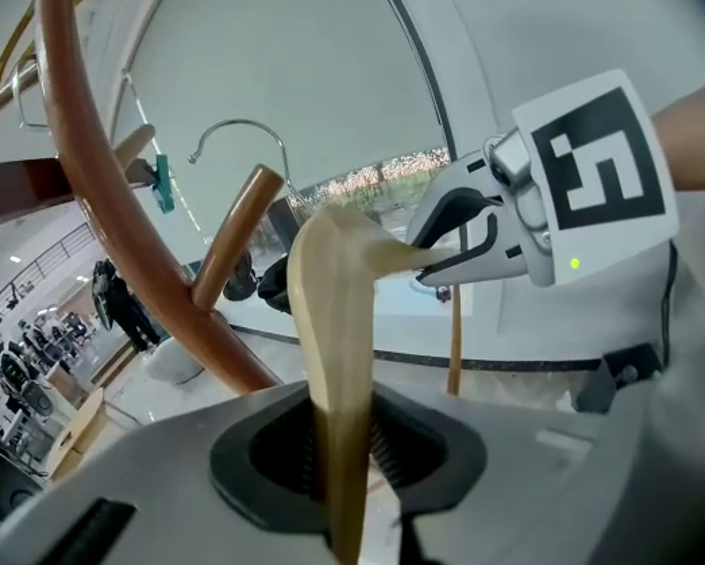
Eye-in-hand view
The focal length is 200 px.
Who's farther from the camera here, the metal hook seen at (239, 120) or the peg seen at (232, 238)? the metal hook
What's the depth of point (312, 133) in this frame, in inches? 25.9 inches
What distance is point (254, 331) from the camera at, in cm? 167.5 centimeters
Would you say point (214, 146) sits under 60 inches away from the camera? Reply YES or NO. YES
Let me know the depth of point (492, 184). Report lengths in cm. 12.0 centimeters
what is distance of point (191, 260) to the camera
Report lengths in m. 1.782 meters
